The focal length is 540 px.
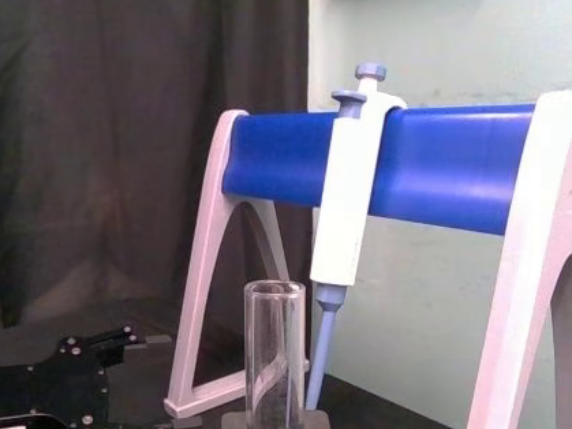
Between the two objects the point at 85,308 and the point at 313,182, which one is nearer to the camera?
the point at 313,182

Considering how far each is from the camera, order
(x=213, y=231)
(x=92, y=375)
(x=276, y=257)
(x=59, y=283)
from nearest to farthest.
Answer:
(x=92, y=375)
(x=213, y=231)
(x=276, y=257)
(x=59, y=283)

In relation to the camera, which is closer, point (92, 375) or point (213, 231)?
point (92, 375)

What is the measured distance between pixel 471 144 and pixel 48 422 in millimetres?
287

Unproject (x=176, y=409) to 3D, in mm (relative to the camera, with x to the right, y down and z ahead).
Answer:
(-102, 182, 482)

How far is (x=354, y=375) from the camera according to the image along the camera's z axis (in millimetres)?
955

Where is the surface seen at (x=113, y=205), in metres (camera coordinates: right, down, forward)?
(-0.254, -0.013, 0.777)

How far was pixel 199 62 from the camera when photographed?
805 mm

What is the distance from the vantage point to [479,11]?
70.6cm

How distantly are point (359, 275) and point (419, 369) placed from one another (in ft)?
0.580

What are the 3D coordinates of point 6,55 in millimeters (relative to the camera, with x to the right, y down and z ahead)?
(-347, -198, 650)

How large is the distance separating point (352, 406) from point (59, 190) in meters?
0.484

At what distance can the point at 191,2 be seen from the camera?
78.1 cm

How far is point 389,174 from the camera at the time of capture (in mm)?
349

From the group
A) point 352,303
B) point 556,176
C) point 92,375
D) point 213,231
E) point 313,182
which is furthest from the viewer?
point 352,303

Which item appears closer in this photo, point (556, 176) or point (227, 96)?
point (556, 176)

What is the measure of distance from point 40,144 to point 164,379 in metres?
0.363

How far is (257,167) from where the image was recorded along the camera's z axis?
44.9cm

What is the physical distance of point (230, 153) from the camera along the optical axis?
1.569 ft

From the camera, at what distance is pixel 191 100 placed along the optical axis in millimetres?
809

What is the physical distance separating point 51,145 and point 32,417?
501 mm

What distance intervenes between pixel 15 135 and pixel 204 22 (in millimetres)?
314

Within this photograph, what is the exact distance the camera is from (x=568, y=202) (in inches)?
10.99
